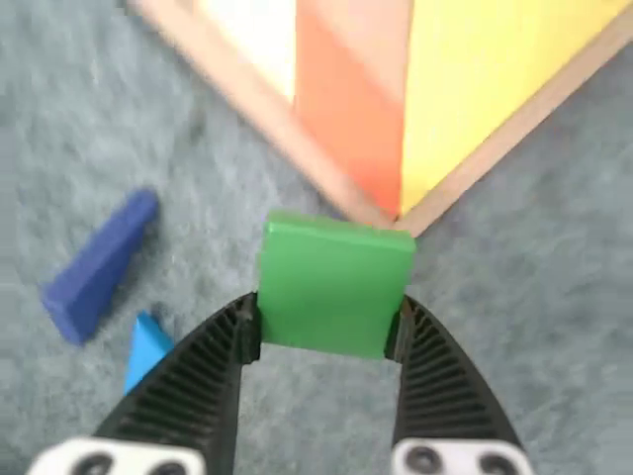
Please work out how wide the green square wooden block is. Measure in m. roughly 0.038 metres
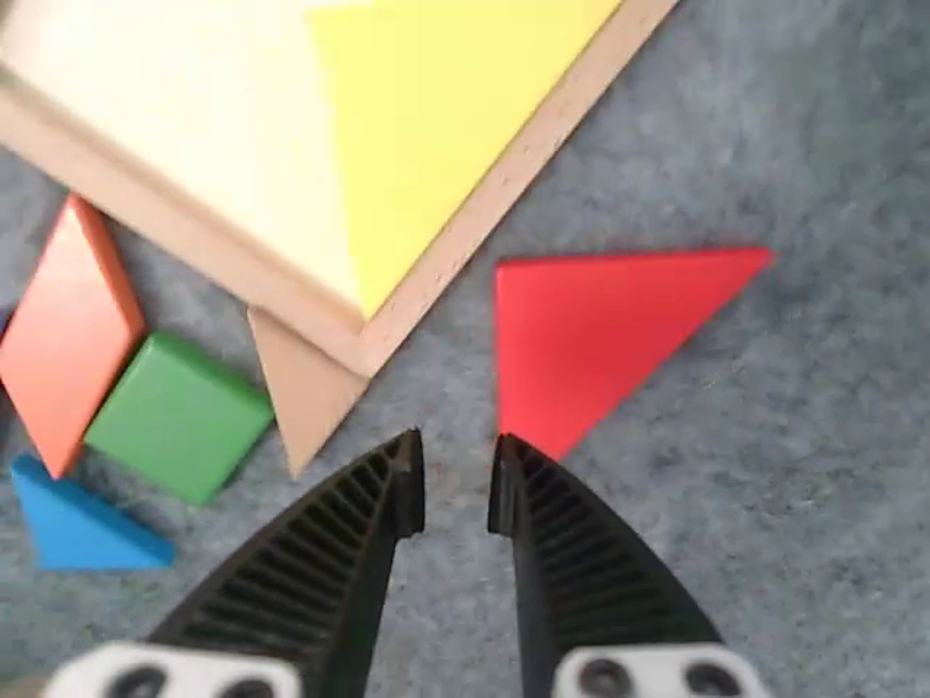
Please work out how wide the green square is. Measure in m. roughly 0.036 metres
